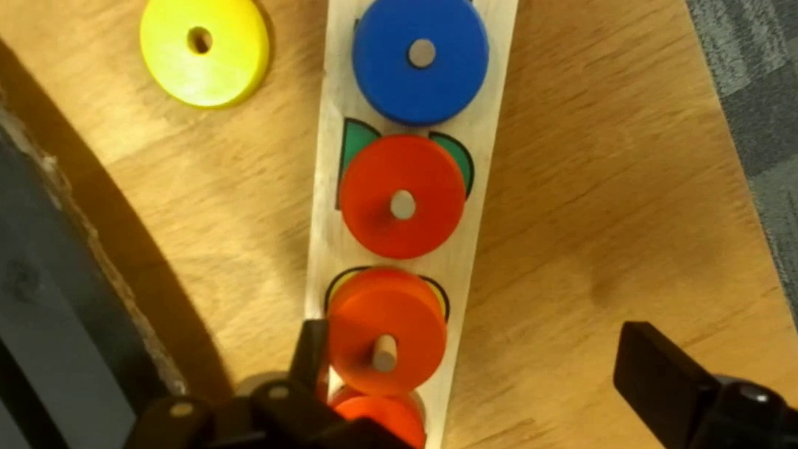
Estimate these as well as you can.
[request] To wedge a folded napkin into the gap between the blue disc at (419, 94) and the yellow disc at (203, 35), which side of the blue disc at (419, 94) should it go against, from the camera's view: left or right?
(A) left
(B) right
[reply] (A)
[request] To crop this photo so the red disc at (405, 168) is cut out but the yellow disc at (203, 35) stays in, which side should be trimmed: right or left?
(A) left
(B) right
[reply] (B)
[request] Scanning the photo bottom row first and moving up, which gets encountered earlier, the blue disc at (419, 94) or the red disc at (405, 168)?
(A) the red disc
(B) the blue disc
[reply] (A)
